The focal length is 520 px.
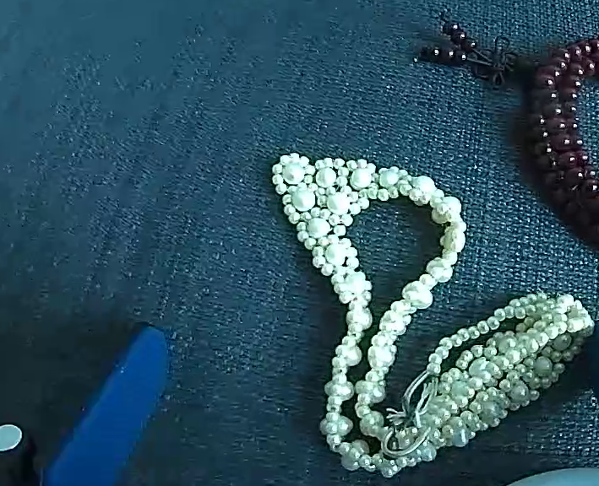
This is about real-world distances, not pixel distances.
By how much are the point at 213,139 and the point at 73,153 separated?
0.05m

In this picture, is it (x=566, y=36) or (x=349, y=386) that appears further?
(x=566, y=36)

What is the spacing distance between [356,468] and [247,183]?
75 mm

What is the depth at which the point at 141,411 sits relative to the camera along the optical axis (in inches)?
4.07

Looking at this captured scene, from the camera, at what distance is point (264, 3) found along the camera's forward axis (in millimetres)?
157

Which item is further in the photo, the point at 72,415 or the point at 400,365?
the point at 400,365

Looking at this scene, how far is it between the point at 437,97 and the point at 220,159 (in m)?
0.06

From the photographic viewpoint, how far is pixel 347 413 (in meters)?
0.11

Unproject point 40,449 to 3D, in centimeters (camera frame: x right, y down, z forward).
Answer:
(-4.4, 3.5, 7.3)

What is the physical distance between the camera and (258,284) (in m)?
0.12

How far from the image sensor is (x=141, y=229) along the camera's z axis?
0.14 m

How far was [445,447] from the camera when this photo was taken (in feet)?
0.34

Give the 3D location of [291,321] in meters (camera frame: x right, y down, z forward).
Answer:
(-0.002, 0.018, 0.120)

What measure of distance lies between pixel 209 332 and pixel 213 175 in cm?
4.2

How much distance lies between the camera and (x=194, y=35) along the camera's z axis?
156mm

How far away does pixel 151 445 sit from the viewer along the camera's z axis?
11.5 cm

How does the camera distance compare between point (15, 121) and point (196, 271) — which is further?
point (15, 121)

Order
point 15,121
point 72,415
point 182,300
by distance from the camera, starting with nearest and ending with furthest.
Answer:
point 72,415 < point 182,300 < point 15,121

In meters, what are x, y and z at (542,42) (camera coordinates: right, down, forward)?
(0.074, -0.061, 0.137)

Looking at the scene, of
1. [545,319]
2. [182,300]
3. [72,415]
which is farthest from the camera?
[182,300]

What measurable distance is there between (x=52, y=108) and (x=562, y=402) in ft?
0.56

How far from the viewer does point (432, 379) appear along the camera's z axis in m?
0.11
